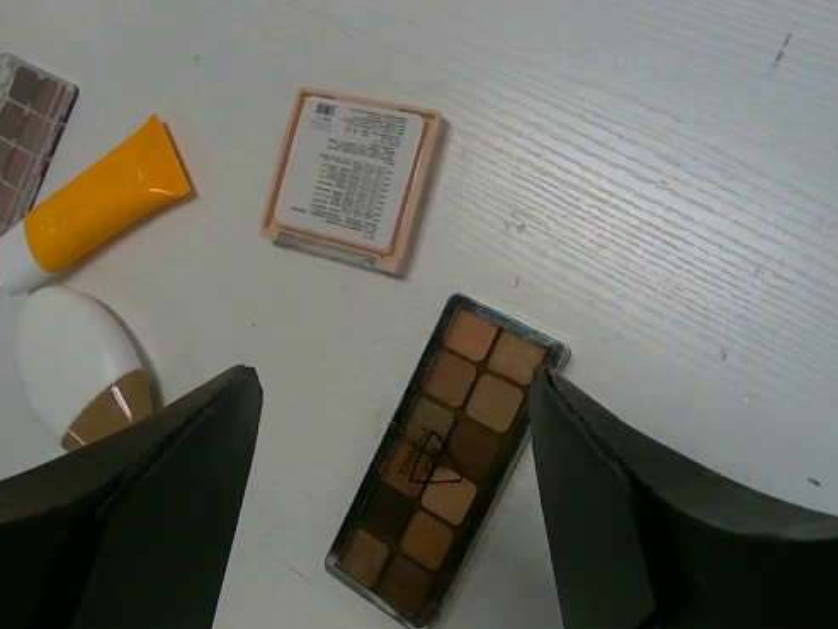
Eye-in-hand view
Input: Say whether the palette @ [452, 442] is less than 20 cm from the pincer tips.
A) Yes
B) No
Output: A) Yes
